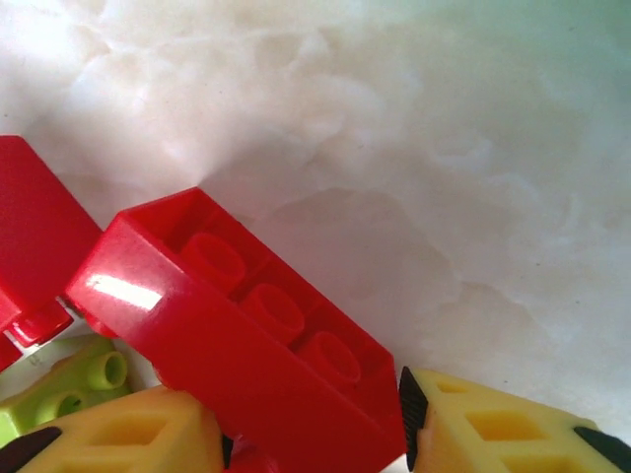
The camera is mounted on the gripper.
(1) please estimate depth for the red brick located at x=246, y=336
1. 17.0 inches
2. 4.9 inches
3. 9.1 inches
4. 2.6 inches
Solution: 4.
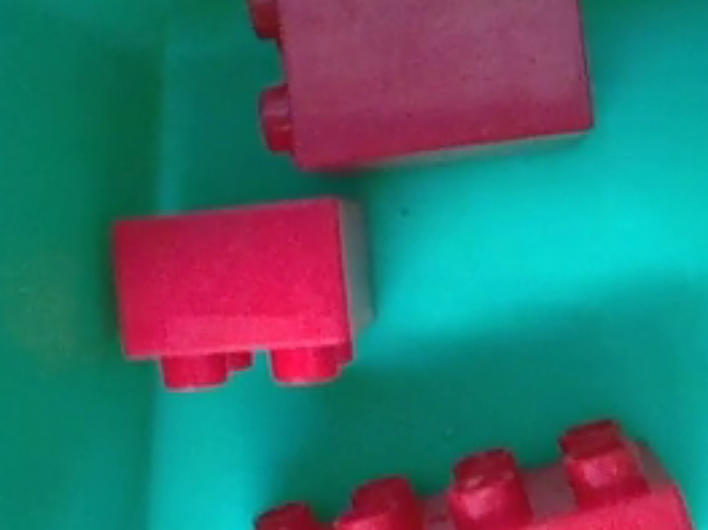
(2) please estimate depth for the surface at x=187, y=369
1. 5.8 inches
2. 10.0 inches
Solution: 1.
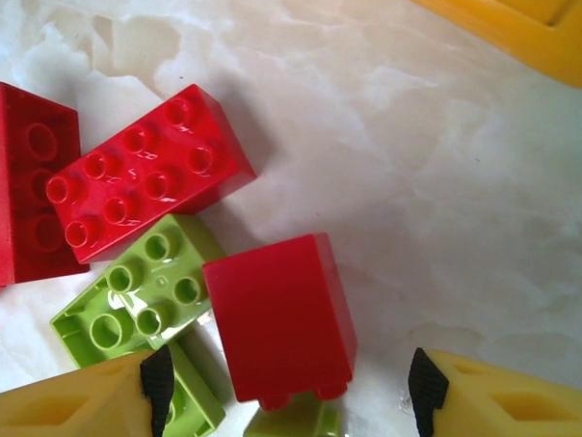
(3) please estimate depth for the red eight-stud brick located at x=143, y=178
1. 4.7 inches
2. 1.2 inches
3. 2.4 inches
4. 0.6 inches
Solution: 1.
